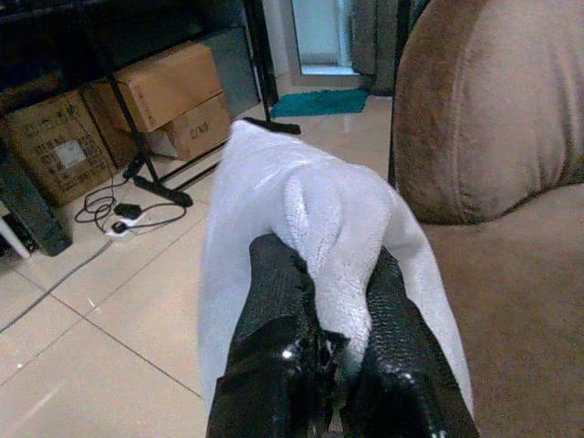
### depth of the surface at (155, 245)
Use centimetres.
Approximately 116.7 centimetres.

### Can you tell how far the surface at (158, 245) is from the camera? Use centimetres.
Somewhere near 116.4 centimetres.

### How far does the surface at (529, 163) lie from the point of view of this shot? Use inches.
I'd say 18.7 inches.

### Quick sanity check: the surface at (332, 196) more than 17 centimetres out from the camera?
no

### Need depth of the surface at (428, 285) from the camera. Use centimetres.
About 11.3 centimetres from the camera.

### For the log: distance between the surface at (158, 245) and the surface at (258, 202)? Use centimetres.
It's about 113.9 centimetres.

